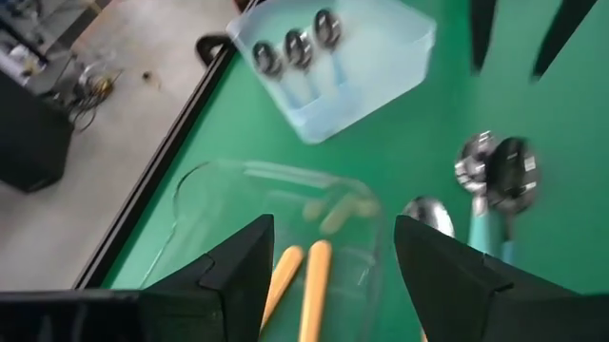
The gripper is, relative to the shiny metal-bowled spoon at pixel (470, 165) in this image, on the left.
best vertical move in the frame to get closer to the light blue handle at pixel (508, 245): down
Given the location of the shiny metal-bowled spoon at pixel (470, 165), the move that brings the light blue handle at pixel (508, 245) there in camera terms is 12 mm to the left, 65 mm up and 35 mm forward.
